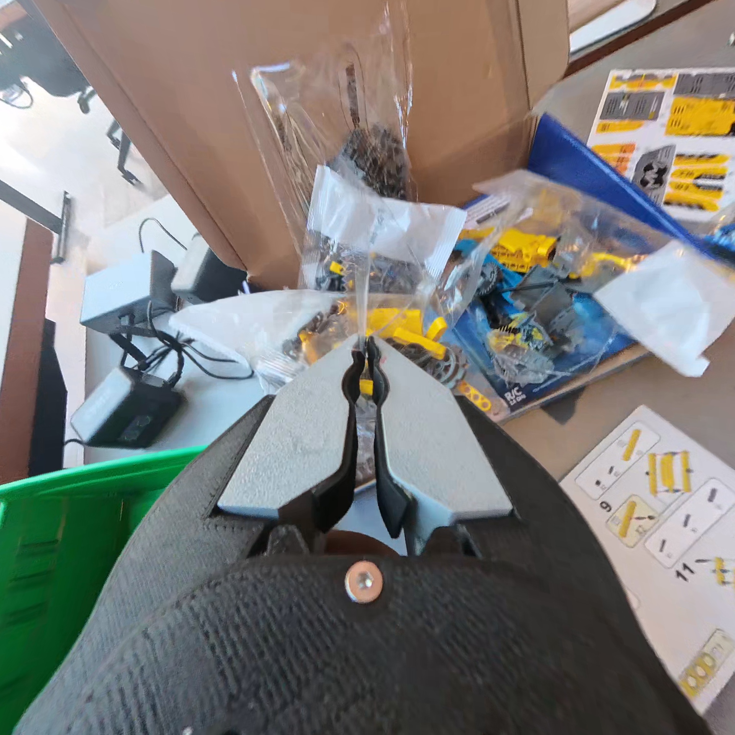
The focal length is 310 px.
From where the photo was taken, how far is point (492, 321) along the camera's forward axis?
278 mm

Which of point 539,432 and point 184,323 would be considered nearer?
point 184,323

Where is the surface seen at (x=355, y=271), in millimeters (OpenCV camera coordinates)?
(-10, -78, 250)

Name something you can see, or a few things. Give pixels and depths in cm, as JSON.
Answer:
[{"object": "brown cardboard box", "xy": [207, 123], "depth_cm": 25.1}, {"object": "green bin", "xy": [59, 557], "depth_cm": 26.9}, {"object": "blue kit box", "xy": [561, 361], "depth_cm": 25.7}, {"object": "instruction sheet", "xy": [656, 517], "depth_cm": 21.5}]

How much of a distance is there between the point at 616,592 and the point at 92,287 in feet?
1.804

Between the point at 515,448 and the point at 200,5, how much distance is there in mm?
344

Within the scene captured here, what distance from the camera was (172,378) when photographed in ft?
1.124

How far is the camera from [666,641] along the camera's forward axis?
193 mm

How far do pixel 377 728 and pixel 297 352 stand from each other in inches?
5.81

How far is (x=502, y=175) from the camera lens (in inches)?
12.60

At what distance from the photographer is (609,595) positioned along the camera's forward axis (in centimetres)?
5.2

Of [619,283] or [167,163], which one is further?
[167,163]

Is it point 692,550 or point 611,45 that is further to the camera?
point 611,45

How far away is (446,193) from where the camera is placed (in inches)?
12.43

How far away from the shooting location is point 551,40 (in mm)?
232

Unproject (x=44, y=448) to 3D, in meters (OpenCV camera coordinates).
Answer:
(-0.374, 0.093, 0.357)

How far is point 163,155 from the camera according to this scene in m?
0.249

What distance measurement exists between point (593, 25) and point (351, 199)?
41.9 centimetres
